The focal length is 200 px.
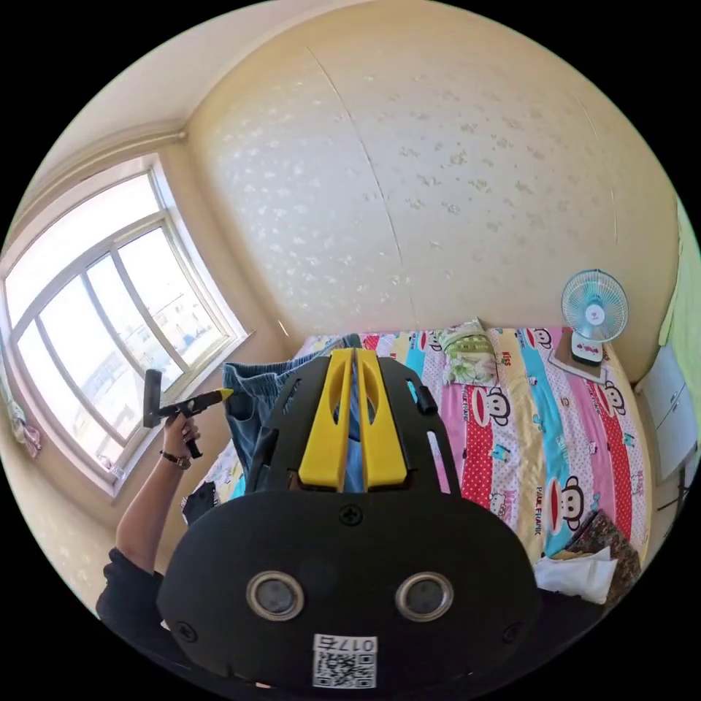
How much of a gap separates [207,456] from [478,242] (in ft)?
7.50

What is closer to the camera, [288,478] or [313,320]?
[288,478]

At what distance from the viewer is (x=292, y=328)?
1.91 meters

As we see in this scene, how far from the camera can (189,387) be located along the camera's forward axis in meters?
1.28

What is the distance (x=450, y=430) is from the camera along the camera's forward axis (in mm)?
755

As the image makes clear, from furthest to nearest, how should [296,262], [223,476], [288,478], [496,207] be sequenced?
[296,262], [223,476], [496,207], [288,478]

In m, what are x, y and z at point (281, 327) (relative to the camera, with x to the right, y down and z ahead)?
(-0.679, -0.299, 1.965)

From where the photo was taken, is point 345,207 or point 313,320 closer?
point 345,207

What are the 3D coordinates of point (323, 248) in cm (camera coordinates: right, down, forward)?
(-16.4, -71.0, 121.4)

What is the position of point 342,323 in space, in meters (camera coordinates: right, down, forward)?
(-0.054, -0.266, 1.599)

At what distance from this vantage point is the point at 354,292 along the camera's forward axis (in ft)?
4.46

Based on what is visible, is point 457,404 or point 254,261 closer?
point 457,404

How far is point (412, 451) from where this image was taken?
0.211 feet

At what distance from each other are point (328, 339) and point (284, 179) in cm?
122.6

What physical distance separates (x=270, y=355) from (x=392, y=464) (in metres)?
2.02

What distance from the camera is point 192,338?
1480 millimetres

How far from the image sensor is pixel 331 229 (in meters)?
1.10

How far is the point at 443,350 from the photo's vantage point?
1.12 metres

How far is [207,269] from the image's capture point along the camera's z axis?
4.408ft

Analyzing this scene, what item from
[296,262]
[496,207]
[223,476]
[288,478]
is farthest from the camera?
[296,262]

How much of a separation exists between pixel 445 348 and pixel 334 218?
100.7 cm

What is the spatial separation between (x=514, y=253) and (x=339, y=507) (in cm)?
125.1

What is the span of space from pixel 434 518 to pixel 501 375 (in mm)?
1090
